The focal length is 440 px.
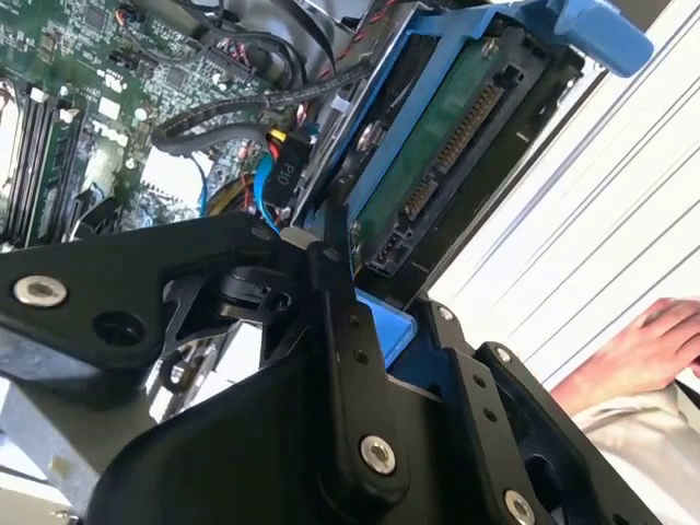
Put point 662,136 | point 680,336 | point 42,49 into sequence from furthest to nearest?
point 680,336 > point 662,136 > point 42,49

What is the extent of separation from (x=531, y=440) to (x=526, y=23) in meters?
0.10

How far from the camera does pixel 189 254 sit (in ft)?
0.30

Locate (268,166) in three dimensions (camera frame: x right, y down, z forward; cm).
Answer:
(-4.4, -5.2, 23.8)

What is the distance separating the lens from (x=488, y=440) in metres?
0.08

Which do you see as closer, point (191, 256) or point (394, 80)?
point (191, 256)

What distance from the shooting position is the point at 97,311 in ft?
0.22

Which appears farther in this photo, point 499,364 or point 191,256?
point 499,364

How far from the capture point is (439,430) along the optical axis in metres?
0.09

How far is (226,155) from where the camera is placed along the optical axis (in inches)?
13.33

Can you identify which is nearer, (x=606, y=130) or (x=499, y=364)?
(x=499, y=364)

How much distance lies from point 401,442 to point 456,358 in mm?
36

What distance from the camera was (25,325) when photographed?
0.06m

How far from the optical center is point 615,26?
96 mm

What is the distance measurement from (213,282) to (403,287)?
60 mm

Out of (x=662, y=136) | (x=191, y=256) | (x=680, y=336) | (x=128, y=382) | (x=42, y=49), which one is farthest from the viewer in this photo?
(x=680, y=336)

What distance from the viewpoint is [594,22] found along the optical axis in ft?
0.31

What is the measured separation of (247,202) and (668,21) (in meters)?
0.32

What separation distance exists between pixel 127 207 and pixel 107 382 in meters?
0.34

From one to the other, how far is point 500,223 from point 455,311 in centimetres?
9.8

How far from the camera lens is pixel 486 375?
10.0 centimetres

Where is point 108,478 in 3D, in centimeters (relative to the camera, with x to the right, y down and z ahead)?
(-3.0, 2.8, 5.4)

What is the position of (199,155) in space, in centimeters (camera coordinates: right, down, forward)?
(-11.6, -8.2, 33.7)
